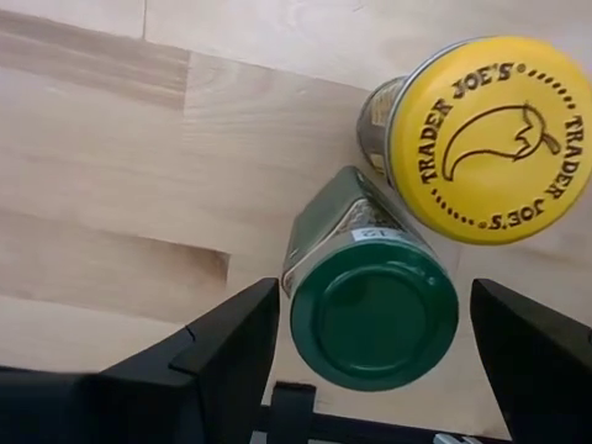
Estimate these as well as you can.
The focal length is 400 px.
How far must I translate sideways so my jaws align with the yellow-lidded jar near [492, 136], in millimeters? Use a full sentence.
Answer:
The left/right gap between the gripper fingers and the yellow-lidded jar near [492, 136] measures 25 mm to the right.
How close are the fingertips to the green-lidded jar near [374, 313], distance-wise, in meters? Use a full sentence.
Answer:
The green-lidded jar near [374, 313] is located 0.009 m from the end effector's fingertips.
